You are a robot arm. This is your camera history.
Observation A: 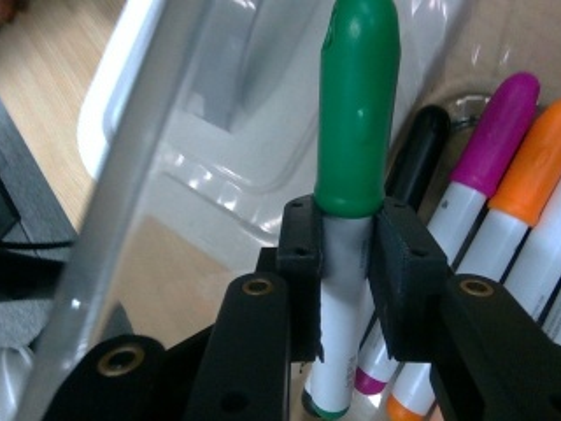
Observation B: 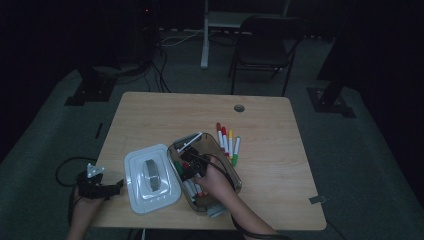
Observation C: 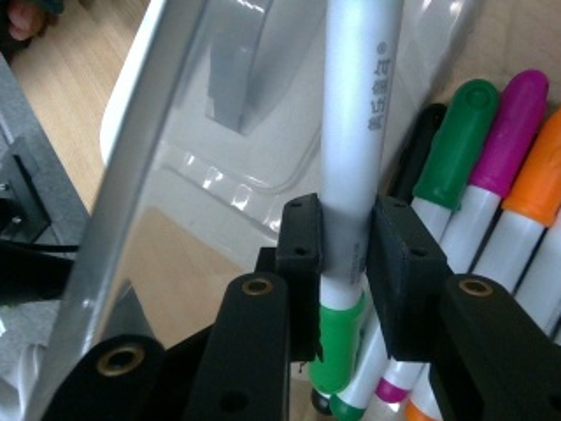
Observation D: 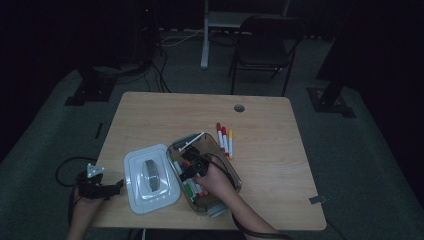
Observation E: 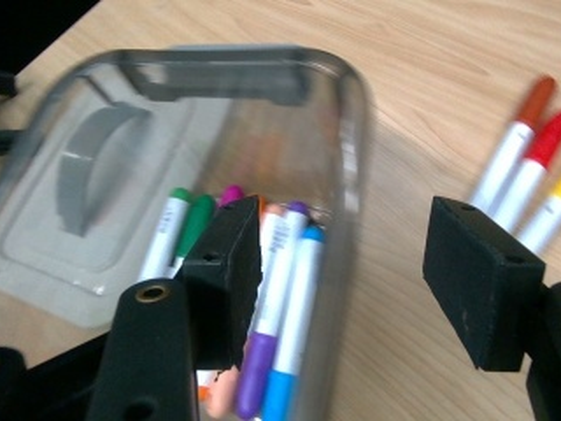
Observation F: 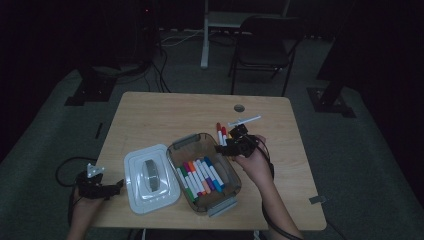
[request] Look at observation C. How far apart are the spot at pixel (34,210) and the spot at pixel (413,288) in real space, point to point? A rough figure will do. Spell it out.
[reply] One thousand five hundred twenty-four millimetres
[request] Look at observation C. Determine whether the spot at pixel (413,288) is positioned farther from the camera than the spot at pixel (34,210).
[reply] No
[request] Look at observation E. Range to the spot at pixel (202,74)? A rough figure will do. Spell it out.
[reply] One hundred ninety-two millimetres
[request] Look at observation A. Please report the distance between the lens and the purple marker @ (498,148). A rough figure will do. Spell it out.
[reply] One hundred thirty-three millimetres
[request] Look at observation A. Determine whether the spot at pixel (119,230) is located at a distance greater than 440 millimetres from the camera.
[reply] No
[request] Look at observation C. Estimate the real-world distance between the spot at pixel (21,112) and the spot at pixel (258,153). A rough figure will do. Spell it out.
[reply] One thousand five hundred eighty-six millimetres
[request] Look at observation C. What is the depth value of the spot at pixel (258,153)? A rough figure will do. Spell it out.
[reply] One hundred ninety-eight millimetres
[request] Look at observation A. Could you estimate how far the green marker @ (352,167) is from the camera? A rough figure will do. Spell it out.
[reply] Eighty-nine millimetres
